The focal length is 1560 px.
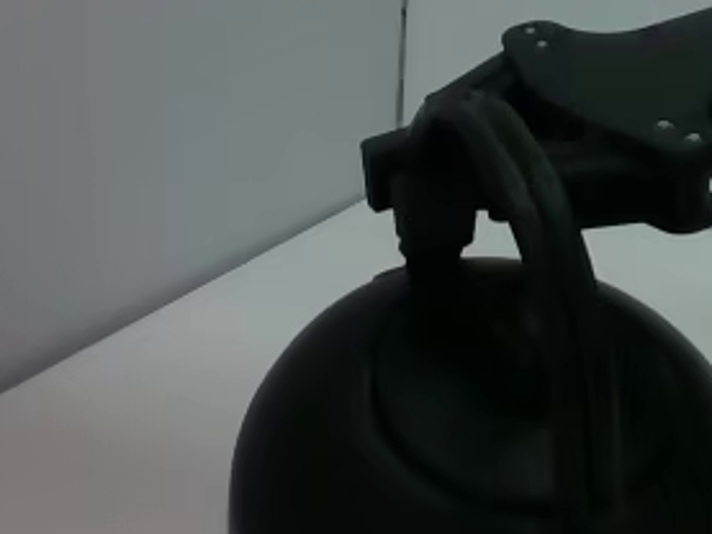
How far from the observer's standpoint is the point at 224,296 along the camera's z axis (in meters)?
0.750

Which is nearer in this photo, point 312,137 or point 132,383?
point 132,383

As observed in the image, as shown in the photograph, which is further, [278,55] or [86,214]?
[278,55]

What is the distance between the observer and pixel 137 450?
0.594 m

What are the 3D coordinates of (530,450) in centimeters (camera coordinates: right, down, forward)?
(3.8, 4.0, 34.3)

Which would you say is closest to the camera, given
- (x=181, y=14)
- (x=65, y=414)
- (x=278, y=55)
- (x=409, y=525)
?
(x=409, y=525)

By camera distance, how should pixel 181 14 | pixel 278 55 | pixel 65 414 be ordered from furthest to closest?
pixel 278 55 > pixel 181 14 > pixel 65 414

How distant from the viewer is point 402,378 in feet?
1.172

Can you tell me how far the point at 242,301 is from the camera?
2.439 ft

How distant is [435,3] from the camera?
2.954ft

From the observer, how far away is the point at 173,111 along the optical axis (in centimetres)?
71.2

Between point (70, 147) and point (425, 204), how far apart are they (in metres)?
0.318

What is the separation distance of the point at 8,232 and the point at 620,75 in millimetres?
321

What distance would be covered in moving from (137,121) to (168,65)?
0.104 feet

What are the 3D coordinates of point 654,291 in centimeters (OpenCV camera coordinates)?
(14.8, 1.3, 77.0)

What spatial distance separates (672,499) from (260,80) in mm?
470

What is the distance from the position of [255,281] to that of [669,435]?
0.436 m

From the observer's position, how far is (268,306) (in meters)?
0.737

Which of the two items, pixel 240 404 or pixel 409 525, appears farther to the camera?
pixel 240 404

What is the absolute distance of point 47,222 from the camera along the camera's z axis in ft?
2.128

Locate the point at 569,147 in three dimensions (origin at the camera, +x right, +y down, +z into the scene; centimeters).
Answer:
(5.2, -2.9, 37.7)

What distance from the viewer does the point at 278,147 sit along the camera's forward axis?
0.807 metres

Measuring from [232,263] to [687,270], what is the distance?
0.763 ft
